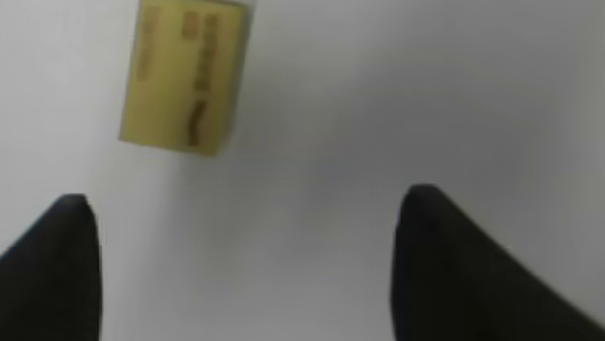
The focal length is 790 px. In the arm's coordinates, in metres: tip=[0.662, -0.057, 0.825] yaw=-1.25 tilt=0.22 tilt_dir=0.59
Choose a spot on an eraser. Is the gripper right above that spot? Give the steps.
Eraser: pixel (190, 41)
Spot straight below the gripper: (257, 157)
Gap right in the image ≈ -0.012 m
Gap up in the image ≈ 0.026 m
Image right, in the arm's axes = (cos(yaw), sin(yaw)) = (cos(-1.25), sin(-1.25)) = (0.315, -0.949)
Image up, in the arm's axes = (-sin(yaw), cos(yaw)) = (0.949, 0.315)
Move = gap right × image right + gap up × image up = -0.012 × (0.315, -0.949) + 0.026 × (0.949, 0.315) = (0.021, 0.020) m
Target = tip + move = (0.662, -0.057) + (0.021, 0.020) = (0.683, -0.037) m
Distance to move = √(0.021² + 0.020²) = 0.029 m
Lined up (within 0.02 m)? 0.029 ≥ 0.02, so no
